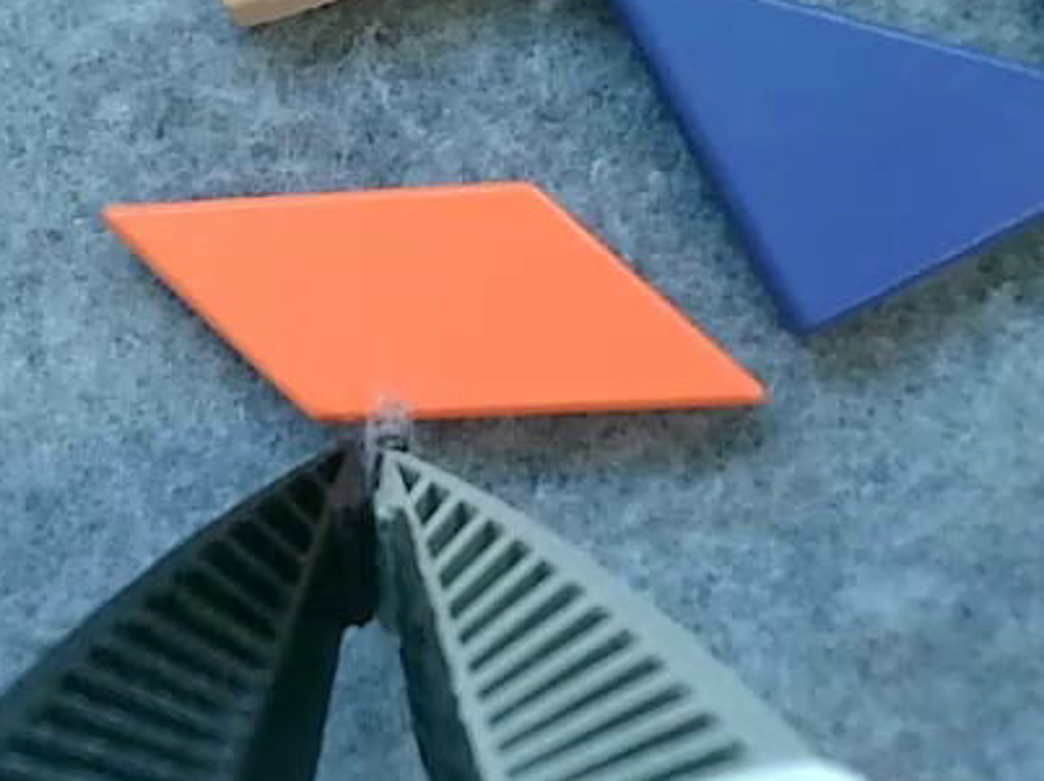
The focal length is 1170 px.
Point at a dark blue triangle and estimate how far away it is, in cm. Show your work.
Position in the image: (858, 125)
Edge pixels: (824, 325), (905, 35)
Size in pixels = √((905 - 824)² + (325 - 35)²) = 301 px
Real size ≈ 3.2 cm
Depth = focal length × real size / size in pixels = 1170 × 3.2 / 301 = 12.4 cm
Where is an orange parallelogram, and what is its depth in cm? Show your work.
Position in the image: (427, 297)
Edge pixels: (430, 187), (439, 418)
Size in pixels = √((439 - 430)² + (418 - 187)²) = 231 px
Real size ≈ 2.5 cm
Depth = focal length × real size / size in pixels = 1170 × 2.5 / 231 = 12.7 cm
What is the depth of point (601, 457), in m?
0.132
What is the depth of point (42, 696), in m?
0.085
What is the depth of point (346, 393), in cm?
12.6
